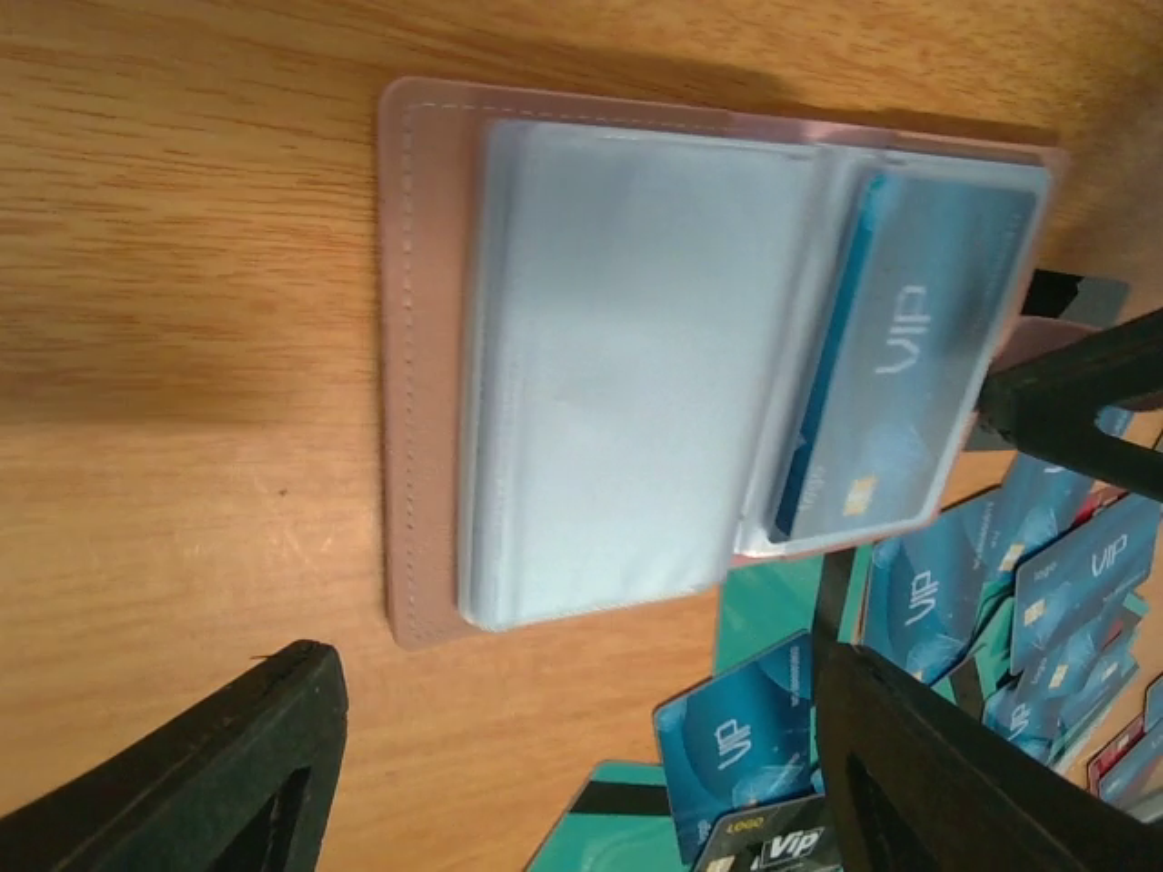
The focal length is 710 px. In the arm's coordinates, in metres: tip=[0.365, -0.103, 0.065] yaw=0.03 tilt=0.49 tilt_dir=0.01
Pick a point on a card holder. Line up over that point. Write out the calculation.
Card holder: at (611, 271)
Going straight down, the gripper lands at: (462, 508)
Gap right in the image ~ 0.028 m
Gap up in the image ~ 0.042 m
Image right, in the arm's axes = (cos(yaw), sin(yaw)) = (cos(0.03), sin(0.03)) = (1.000, 0.030)
Image up, in the arm's axes = (-sin(yaw), cos(yaw)) = (-0.030, 1.000)
Move = gap right * image right + gap up * image up = 0.028 * (1.000, 0.030) + 0.042 * (-0.030, 1.000) = (0.027, 0.043) m
Goal = tip + move = (0.365, -0.103) + (0.027, 0.043) = (0.392, -0.060) m
Length of the move = sqrt(0.027**2 + 0.043**2) = 0.051 m
Lined up before moving (within 0.02 m)? 0.051 >= 0.02, so no
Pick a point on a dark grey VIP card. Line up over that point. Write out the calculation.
Dark grey VIP card: at (785, 836)
Going straight down, the gripper lands at: (462, 508)
Gap right in the image ~ 0.112 m
Gap up in the image ~ -0.176 m
Image right, in the arm's axes = (cos(yaw), sin(yaw)) = (cos(0.03), sin(0.03)) = (1.000, 0.030)
Image up, in the arm's axes = (-sin(yaw), cos(yaw)) = (-0.030, 1.000)
Move = gap right * image right + gap up * image up = 0.112 * (1.000, 0.030) + (-0.176) * (-0.030, 1.000) = (0.117, -0.173) m
Goal = tip + move = (0.365, -0.103) + (0.117, -0.173) = (0.482, -0.276) m
Length of the move = sqrt(0.117**2 + (-0.173)**2) = 0.209 m
Lined up before moving (within 0.02 m)? 0.209 >= 0.02, so no
